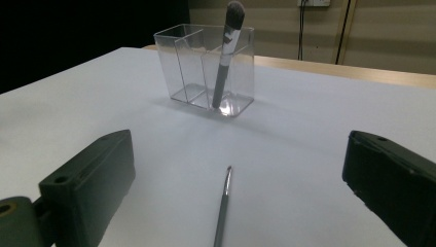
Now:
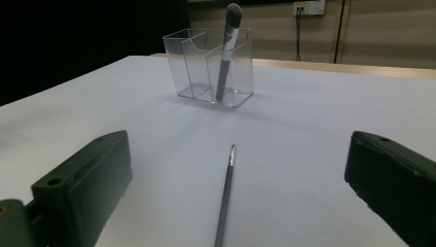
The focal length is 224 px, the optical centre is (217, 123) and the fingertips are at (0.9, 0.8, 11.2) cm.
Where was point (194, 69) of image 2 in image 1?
[189, 71]
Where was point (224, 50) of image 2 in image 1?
[223, 54]
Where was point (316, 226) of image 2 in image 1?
out of view
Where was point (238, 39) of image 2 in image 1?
[238, 42]
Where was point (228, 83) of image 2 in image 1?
[227, 88]
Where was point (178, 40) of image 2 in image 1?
[171, 39]
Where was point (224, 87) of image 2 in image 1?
[222, 93]
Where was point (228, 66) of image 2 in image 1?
[227, 71]
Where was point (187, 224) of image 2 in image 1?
out of view
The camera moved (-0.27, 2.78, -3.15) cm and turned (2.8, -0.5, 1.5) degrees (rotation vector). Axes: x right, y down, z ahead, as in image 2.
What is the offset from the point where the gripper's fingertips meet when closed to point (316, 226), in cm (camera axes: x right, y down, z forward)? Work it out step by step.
Same point in image 1: out of view, so can't triangulate
Estimated depth ≈ 16.7 cm
Right of the camera ≈ 7.5 cm
Down from the camera ≈ 7.8 cm
Offset = (right, down, depth) − fingertips = (7.5, 7.8, 16.7) − (0.9, 0.8, 11.2) = (6.6, 7.0, 5.5) cm
If I closed now, would that point be between the fingertips? no
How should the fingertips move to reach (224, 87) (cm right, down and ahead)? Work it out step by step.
Same point in image 1: (222, 93)
Lens distortion: small
With the camera's turn undone = (222, 93) rotated by (-2.8, 0.5, -1.5) degrees = (223, 104)
Shift in y = 104 − 87 = 17 px
Pixels from centre = 104 − 123 = -19 px
Depth = (focal length × move down − pixels from centre × move ahead) / shift = (224 × 2.78 − (-19) × (-3.15)) / 17 = (622.72 − 59.85) / 17 = 562.87 / 17 = 33.1 cm
Right of the camera = (x − centre x) × depth / focal length = (224 − 217) × 33.1 / 224 = 1.0 cm
Down from the camera = (y − centre y) × depth / focal length = (87 − 123) × 33.1 / 224 = -5.3 cm
Offset = (right, down, depth) − fingertips = (1.0, -5.3, 33.1) − (0.9, 0.8, 11.2) = (0.1, -6.1, 21.9) cm
If I closed now, would that point be between the fingertips? no
